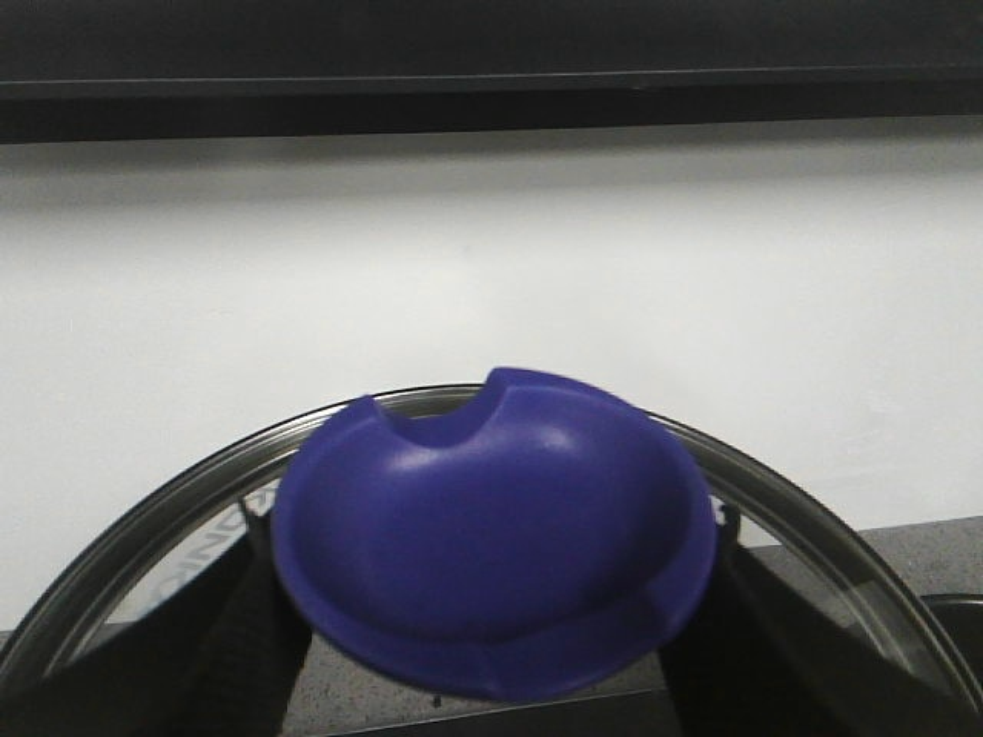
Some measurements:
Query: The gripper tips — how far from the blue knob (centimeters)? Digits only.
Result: 1.1
